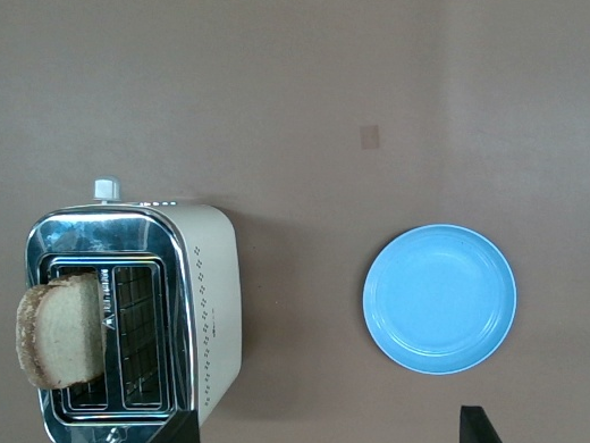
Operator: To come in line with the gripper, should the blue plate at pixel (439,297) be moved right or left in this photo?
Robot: Left.
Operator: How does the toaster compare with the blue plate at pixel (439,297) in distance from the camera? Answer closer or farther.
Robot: Closer.
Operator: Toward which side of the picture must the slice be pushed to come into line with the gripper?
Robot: Right.
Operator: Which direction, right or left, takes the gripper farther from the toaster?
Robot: Right.
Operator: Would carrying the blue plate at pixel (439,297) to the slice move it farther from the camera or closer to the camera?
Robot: Closer.
